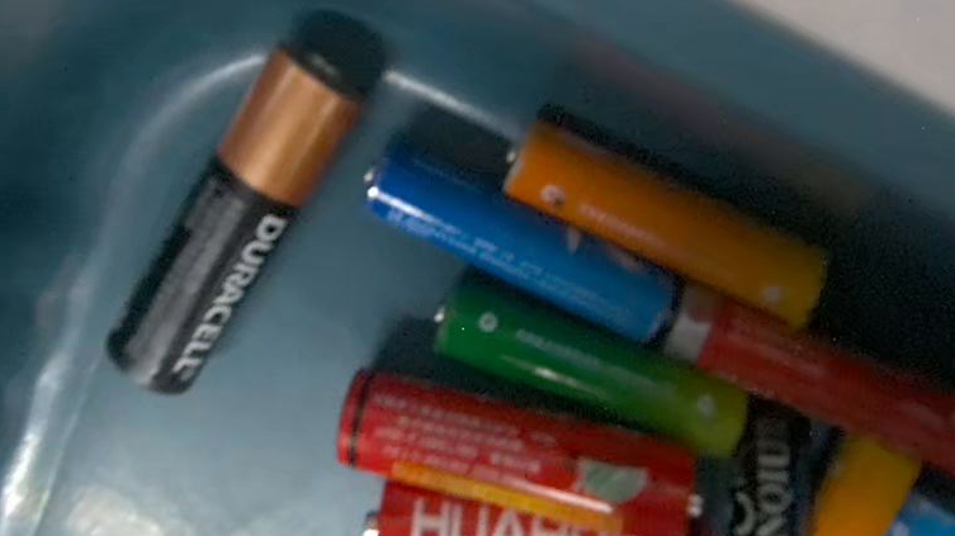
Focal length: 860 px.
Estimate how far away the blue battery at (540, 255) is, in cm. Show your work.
Real span ≈ 4.3 cm
Edge pixels: (371, 172), (668, 318)
Span in the image = √((668 − 371)² + (318 − 172)²) = 331 px
Distance = focal length × real span / span in the image = 860 × 4.3 / 331 = 11.2 cm
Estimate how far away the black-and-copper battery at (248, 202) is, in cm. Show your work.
Real span ≈ 1.4 cm
Edge pixels: (202, 175), (290, 226)
Span in the image = √((290 − 202)² + (226 − 175)²) = 102 px
Distance = focal length × real span / span in the image = 860 × 1.4 / 102 = 11.8 cm
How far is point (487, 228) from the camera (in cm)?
11.3
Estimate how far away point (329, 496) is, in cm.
13.3
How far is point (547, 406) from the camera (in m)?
0.12
